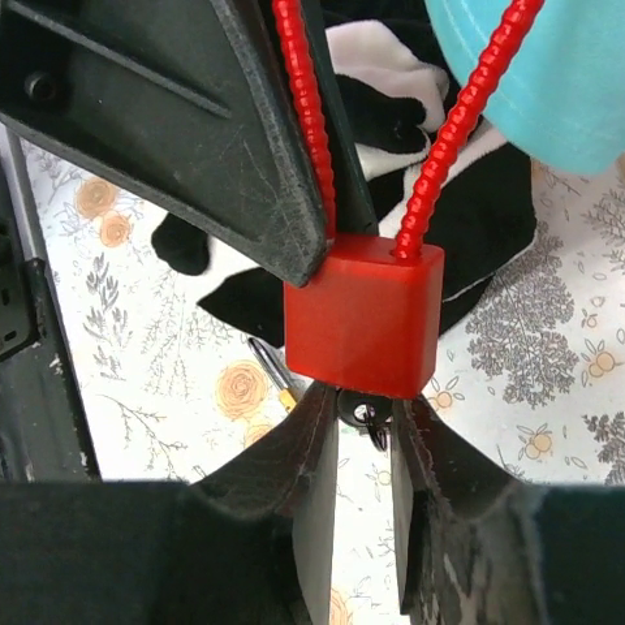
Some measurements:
The true width of the red lock at (365, 309) is 1.3 in.
The distance from the camera to the red lock at (365, 309) comes out to 4.6 in.
